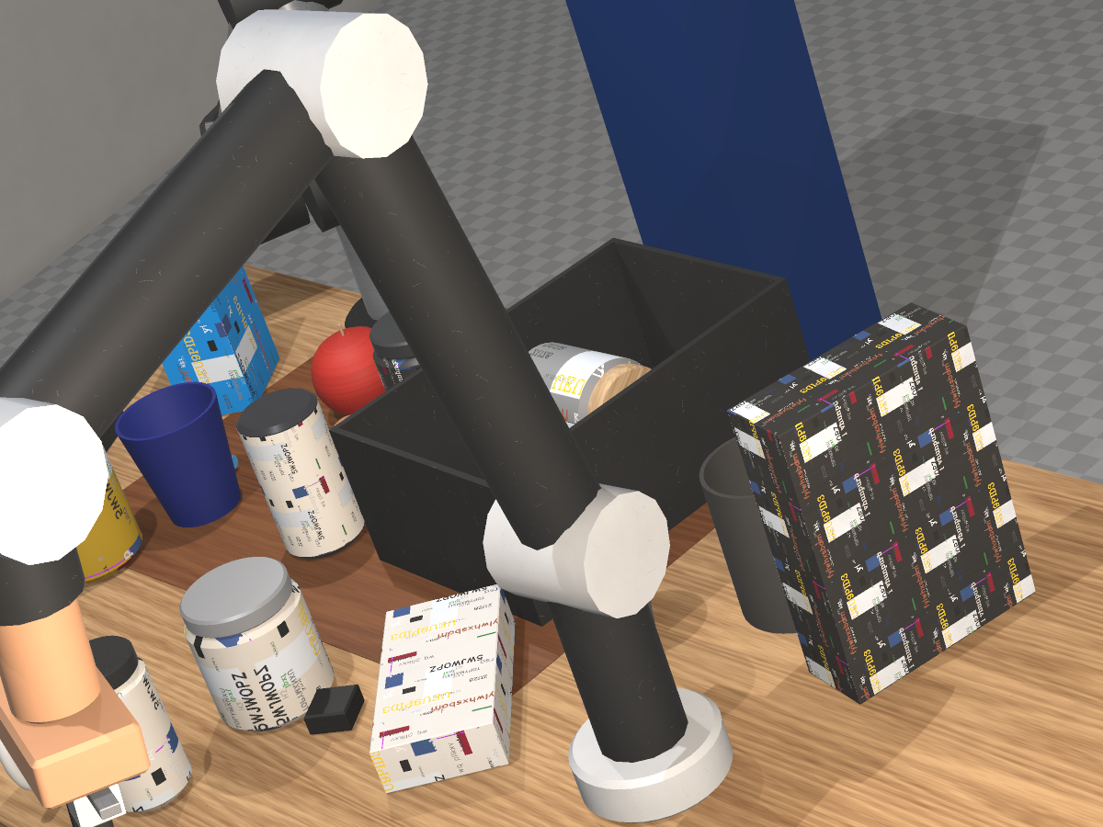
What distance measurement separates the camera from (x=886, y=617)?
176.6 cm

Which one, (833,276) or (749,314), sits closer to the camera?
(749,314)

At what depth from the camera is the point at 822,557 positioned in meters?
1.73

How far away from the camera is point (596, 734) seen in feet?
5.73

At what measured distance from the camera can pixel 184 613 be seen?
193.7 cm

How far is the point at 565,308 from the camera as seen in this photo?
2180 mm

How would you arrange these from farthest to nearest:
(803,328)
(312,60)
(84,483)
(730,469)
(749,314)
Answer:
1. (803,328)
2. (749,314)
3. (730,469)
4. (312,60)
5. (84,483)

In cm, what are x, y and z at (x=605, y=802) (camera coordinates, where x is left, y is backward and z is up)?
(-3.4, -173.8, -24.6)

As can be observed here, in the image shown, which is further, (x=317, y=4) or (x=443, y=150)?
(x=443, y=150)

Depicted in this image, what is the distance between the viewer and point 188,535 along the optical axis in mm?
2246

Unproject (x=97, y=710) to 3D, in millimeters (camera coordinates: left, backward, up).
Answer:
(229, -1393, -150)

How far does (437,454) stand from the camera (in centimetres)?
212.8

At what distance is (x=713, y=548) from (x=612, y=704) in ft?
0.98

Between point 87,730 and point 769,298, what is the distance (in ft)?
2.67

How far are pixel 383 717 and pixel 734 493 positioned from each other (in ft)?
0.94

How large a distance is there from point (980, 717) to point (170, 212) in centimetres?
63.7

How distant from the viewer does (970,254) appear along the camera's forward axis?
4.14 metres
